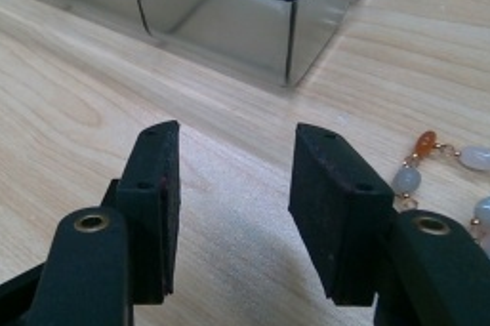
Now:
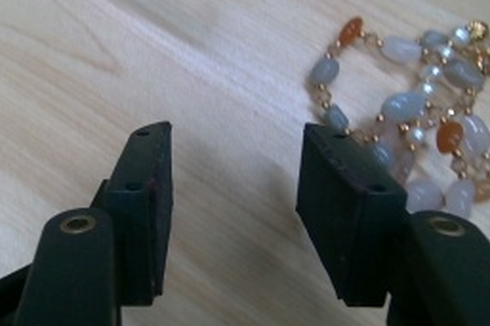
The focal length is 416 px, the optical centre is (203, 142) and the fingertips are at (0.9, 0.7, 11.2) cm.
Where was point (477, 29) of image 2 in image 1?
out of view
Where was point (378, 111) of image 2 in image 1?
[471, 217]
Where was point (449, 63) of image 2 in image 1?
out of view
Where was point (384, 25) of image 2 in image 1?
[458, 139]
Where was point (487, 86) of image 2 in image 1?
out of view
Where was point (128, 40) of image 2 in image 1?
[216, 163]
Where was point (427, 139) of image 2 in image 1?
out of view
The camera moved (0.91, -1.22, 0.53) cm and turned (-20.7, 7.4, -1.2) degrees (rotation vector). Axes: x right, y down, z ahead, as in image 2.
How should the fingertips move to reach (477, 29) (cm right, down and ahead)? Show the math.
Match in image 1: out of view, so can't triangulate
Estimated depth ≈ 12.3 cm
Right of the camera = (x − centre x) × depth ÷ focal length = (477 − 203) × 12.3 ÷ 416 = 8.1 cm
Down from the camera = (y − centre y) × depth ÷ focal length = (29 − 142) × 12.3 ÷ 416 = -3.3 cm
From the fingertips = (right, down, depth) − fingertips = (8.1, -3.3, 12.3) − (0.9, 0.7, 11.2) = (7.2, -4.0, 1.1) cm
If I closed now, would that point be between the fingertips? no
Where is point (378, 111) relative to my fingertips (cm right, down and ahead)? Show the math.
Match in image 1: (471, 217)
Lens distortion: small
With the camera's turn undone = (471, 217) rotated by (20.7, -7.4, 1.2) degrees = (400, 70)
Shift in y = 70 − 111 = -41 px
Pixels from centre = 70 − 142 = -72 px
Depth = (focal length × move down − pixels from centre × move ahead) ÷ shift = (416 × (-1.22) − (-72) × 0.53) ÷ (-41) = (-507.52 − (-38.16)) ÷ (-41) = -469.36 ÷ (-41) = 11.4 cm
Right of the camera = (x − centre x) × depth ÷ focal length = (378 − 203) × 11.4 ÷ 416 = 4.8 cm
Down from the camera = (y − centre y) × depth ÷ focal length = (111 − 142) × 11.4 ÷ 416 = -0.8 cm
From the fingertips = (right, down, depth) − fingertips = (4.8, -0.8, 11.4) − (0.9, 0.7, 11.2) = (3.9, -1.5, 0.2) cm
If I closed now, would that point be between the fingertips? maybe
